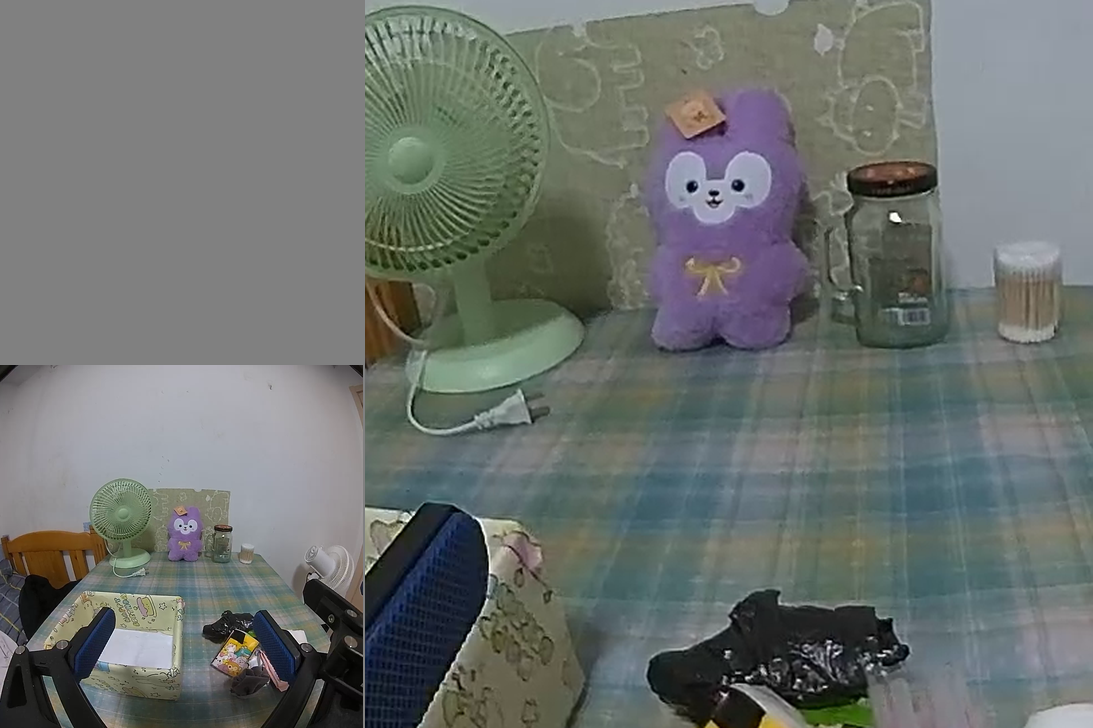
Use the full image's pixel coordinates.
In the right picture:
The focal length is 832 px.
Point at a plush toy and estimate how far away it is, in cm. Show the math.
Location: (723, 225)
Opposite edges: (722, 96), (732, 348)
Apparent span = sqrt((732 - 722)^2 + (348 - 96)^2) = 252 px
Physical span ≈ 21.8 cm
Depth = focal length * physical span / apparent span = 832 * 21.8 / 252 = 72.0 cm
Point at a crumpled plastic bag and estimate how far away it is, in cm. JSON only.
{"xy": [783, 650], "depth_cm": 30.2}
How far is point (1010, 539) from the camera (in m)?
0.427
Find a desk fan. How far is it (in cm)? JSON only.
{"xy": [416, 184], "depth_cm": 55.0}
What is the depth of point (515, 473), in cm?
52.7
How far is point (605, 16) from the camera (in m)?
0.710
